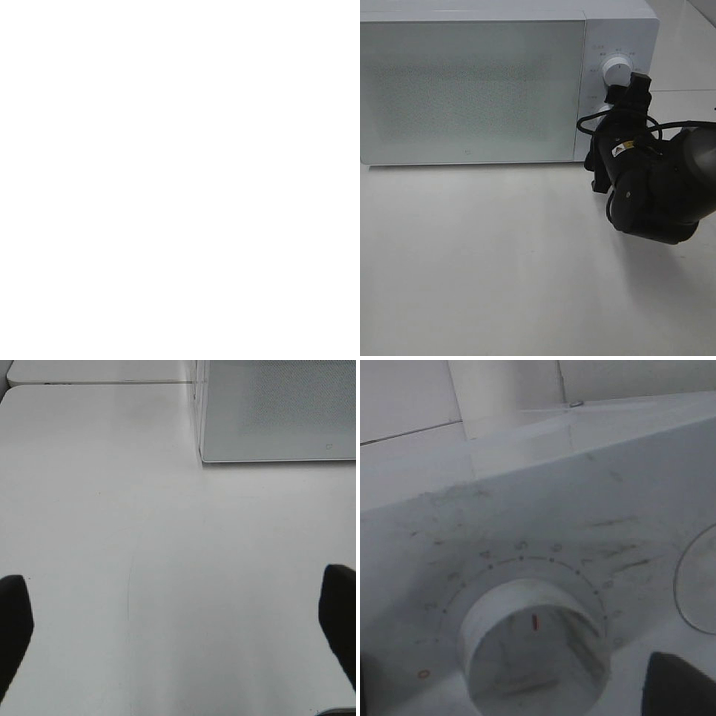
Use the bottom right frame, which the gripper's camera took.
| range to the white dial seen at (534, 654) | 12 centimetres |
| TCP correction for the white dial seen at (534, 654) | Right: 1 centimetre, then up: 1 centimetre |
